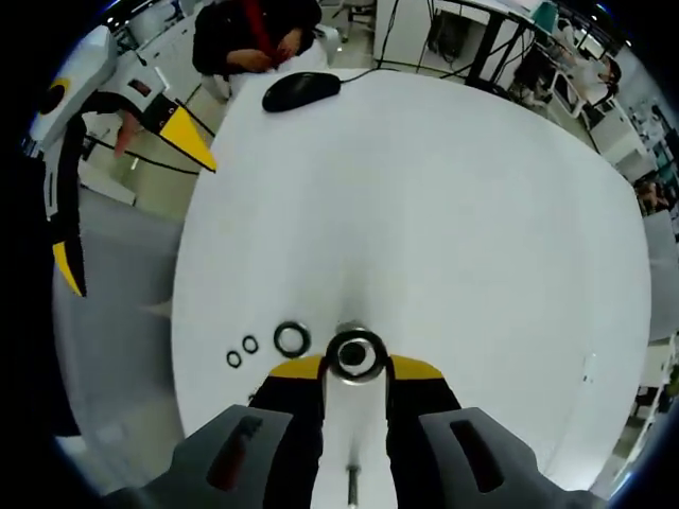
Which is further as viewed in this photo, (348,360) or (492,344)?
(492,344)

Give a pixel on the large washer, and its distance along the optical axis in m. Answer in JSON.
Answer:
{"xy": [358, 355], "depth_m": 0.129}

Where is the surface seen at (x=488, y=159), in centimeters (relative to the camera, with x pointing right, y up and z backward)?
(17.7, 12.5, -22.1)

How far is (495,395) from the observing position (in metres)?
0.169

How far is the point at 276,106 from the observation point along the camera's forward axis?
23.5 centimetres

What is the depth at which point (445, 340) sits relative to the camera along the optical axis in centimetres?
18.5

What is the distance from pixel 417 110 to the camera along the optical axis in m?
0.237

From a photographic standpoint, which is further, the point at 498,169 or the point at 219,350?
the point at 498,169

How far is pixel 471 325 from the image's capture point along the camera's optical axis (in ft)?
0.611

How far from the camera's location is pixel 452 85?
25.0 centimetres

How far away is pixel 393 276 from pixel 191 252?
219 millimetres

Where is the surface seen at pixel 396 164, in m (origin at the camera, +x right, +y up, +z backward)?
(0.052, 0.101, -0.221)

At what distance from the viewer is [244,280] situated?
7.99 inches

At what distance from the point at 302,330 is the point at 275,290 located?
4.5 cm

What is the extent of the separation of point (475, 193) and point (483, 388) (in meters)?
0.209

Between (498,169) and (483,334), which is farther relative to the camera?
(498,169)

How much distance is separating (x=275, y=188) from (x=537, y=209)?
0.320 m

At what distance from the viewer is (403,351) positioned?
185 mm
